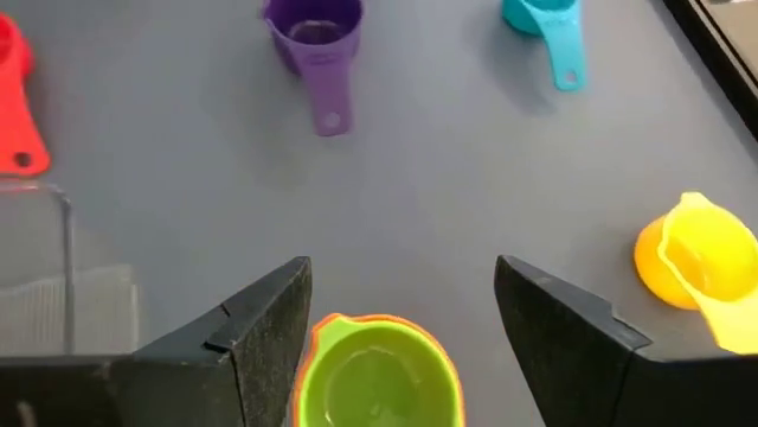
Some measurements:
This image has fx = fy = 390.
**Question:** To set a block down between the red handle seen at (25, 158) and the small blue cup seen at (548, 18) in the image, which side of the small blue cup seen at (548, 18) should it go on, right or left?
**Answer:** left

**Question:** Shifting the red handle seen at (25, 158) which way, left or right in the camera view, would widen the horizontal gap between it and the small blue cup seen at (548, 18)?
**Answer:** left

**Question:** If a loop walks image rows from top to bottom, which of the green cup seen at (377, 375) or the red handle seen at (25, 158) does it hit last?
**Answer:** the green cup

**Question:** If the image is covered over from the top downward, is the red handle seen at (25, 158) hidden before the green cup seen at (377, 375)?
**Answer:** yes

